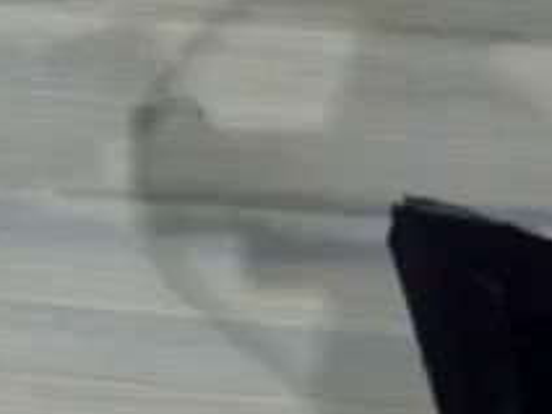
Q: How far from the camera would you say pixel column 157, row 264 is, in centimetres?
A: About 47.0 cm
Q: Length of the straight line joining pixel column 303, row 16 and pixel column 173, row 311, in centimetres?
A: About 15.8 cm
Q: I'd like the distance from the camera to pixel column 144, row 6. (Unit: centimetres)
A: About 44.5 cm
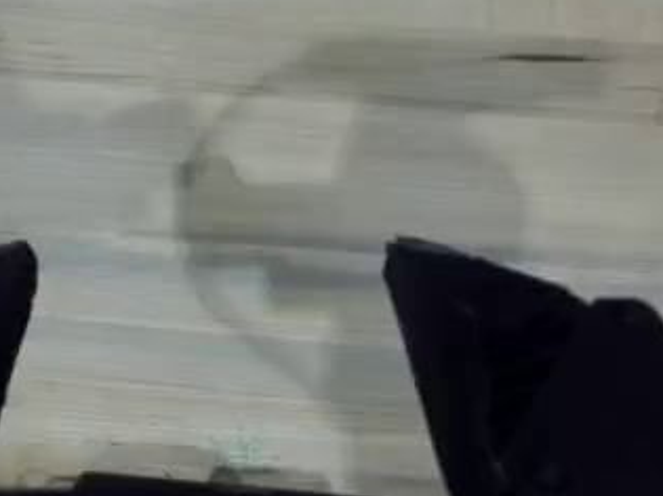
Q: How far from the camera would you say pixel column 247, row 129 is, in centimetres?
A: About 45.0 cm
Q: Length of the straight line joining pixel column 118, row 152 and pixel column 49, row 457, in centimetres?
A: About 20.1 cm
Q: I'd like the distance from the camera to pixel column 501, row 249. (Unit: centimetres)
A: About 48.2 cm
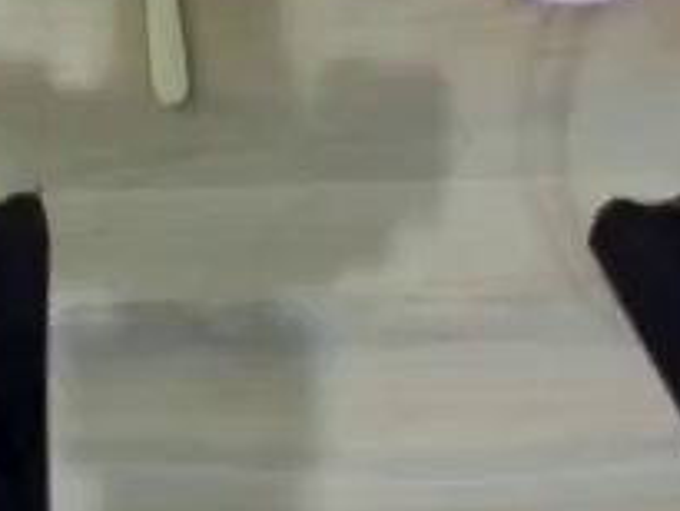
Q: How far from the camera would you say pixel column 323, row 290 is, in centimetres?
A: About 49.2 cm
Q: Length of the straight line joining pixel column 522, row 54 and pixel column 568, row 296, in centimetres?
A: About 9.8 cm
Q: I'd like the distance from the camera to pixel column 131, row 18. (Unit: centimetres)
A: About 45.5 cm
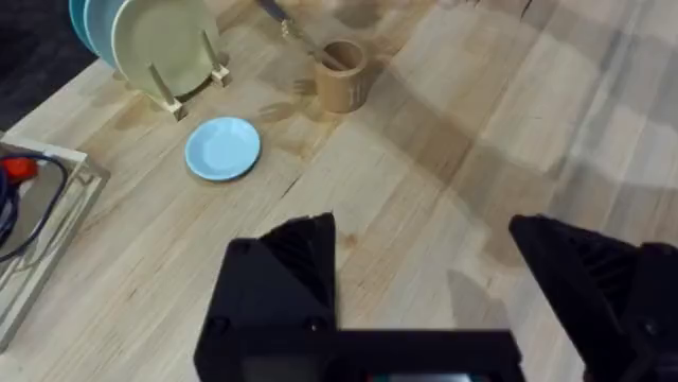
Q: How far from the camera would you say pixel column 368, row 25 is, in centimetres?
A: About 50.6 cm
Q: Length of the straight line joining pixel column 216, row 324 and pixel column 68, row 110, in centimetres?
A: About 46.3 cm
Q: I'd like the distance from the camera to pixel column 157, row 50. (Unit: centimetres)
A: About 39.7 cm
